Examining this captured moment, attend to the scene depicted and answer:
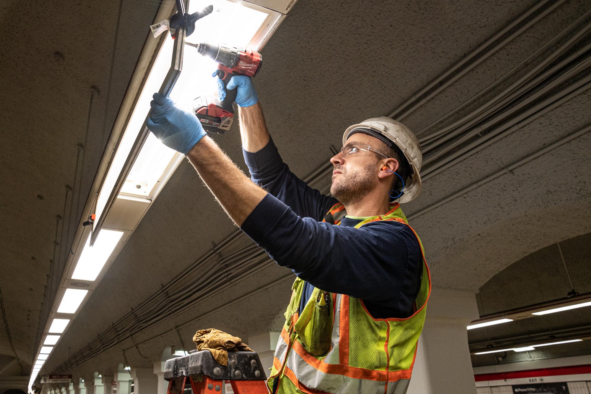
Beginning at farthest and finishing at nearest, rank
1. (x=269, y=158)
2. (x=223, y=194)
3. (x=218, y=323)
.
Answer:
1. (x=218, y=323)
2. (x=269, y=158)
3. (x=223, y=194)

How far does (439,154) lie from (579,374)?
8155mm

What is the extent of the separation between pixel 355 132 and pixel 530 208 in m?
1.38

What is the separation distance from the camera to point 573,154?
2.25 m

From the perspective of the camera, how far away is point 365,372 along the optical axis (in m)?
1.40

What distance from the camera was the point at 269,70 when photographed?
106 inches

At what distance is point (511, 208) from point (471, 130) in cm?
68

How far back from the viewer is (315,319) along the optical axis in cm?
144

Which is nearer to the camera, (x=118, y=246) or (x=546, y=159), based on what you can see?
(x=546, y=159)

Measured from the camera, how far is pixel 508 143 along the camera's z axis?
2381 millimetres

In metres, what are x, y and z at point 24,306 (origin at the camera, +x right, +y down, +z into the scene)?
(-7.58, 3.05, 11.94)

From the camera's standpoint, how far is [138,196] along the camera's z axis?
9.74 feet

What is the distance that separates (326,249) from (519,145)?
64.8 inches

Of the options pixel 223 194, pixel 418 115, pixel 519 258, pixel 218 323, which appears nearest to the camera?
pixel 223 194

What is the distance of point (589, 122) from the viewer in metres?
2.09

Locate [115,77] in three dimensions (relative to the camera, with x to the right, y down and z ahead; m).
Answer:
(-1.29, -0.86, 3.07)

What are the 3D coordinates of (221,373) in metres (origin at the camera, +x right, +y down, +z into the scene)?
(-0.25, 0.60, 1.45)

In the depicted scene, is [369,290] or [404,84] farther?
[404,84]

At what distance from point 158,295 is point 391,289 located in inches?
214

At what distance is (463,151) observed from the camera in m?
2.44

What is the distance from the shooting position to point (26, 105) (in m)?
3.41

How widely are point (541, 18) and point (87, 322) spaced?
417 inches

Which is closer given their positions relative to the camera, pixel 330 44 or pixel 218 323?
pixel 330 44
